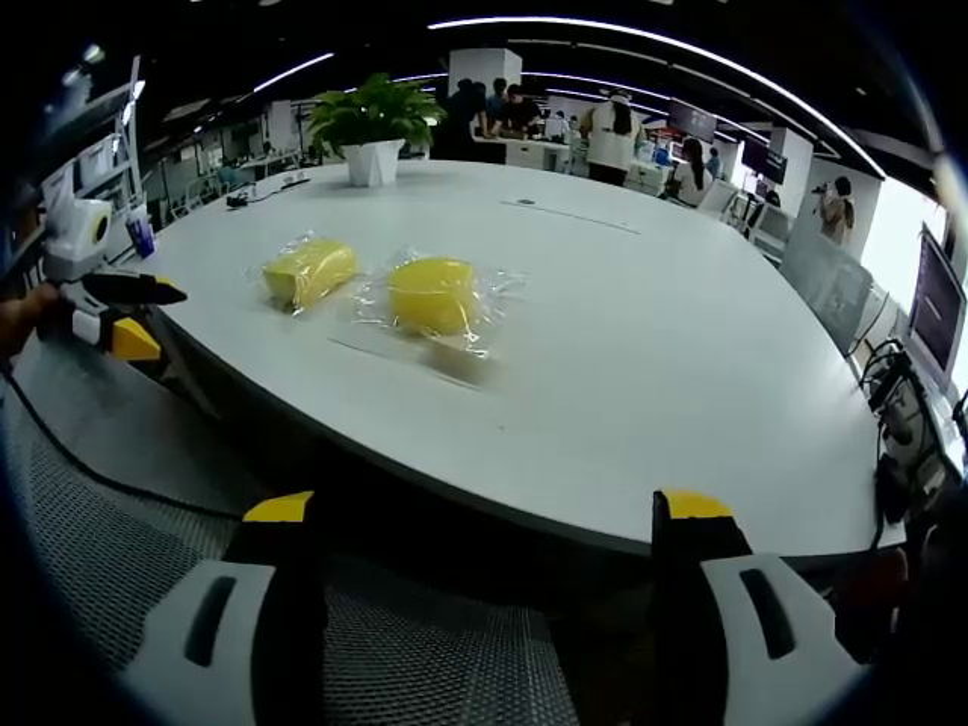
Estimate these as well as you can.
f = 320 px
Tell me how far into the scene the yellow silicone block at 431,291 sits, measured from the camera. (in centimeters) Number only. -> 24.8
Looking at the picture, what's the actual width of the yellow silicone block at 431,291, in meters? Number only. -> 0.070
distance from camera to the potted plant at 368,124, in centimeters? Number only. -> 60.2
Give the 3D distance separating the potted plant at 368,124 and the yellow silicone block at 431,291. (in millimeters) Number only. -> 686
